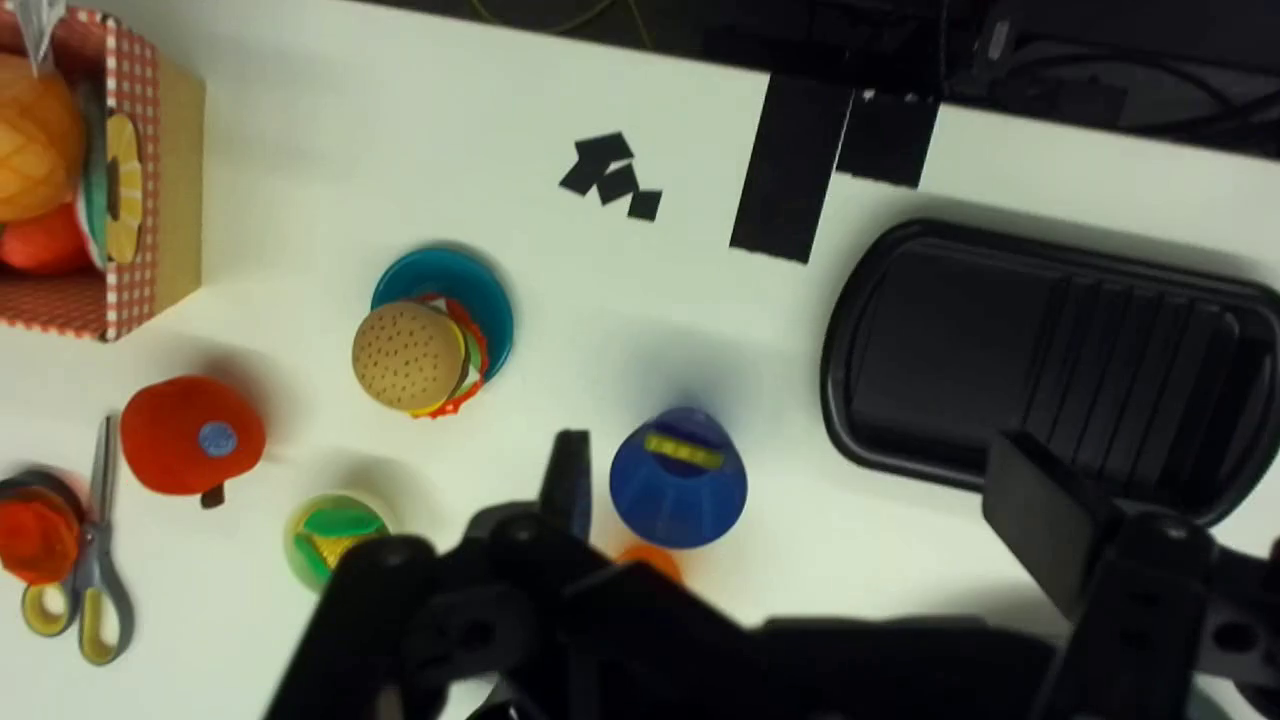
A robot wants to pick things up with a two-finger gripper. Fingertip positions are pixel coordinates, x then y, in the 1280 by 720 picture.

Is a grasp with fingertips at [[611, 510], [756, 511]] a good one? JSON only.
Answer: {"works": true}

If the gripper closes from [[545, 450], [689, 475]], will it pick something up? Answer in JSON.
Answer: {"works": false, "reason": "slips"}

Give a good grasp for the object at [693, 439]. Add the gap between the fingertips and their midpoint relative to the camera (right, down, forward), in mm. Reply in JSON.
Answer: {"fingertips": [[609, 451], [753, 492]], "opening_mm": 90, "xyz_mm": [23, 67, 445]}

